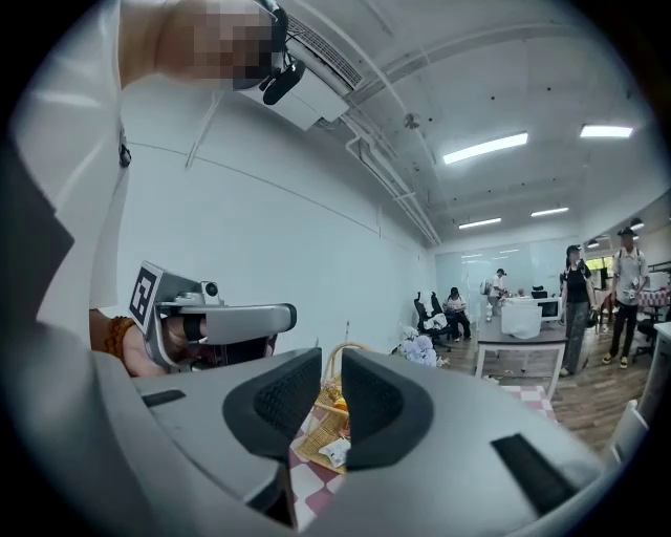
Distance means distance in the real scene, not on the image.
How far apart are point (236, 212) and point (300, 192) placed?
657 millimetres

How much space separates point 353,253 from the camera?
74.64 inches

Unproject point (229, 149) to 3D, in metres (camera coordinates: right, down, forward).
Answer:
(-0.842, -0.947, 0.949)

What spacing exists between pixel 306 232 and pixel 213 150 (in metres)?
1.05

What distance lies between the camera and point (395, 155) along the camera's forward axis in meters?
2.06

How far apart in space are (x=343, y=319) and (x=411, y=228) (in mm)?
3029

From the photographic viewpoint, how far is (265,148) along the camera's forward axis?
118.5 cm

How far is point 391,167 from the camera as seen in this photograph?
177.3 cm

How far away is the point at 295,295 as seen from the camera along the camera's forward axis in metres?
1.29

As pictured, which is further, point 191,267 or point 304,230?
point 304,230

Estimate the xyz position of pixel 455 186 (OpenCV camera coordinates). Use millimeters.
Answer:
(2489, -1663, 2545)

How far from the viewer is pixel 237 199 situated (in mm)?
1014

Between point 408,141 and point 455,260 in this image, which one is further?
point 455,260

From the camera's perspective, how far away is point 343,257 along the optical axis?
1.75 m

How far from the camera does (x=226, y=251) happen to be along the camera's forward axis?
3.125ft

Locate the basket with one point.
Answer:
(316, 435)

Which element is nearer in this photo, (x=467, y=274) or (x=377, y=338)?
(x=377, y=338)

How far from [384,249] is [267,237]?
1.85 meters
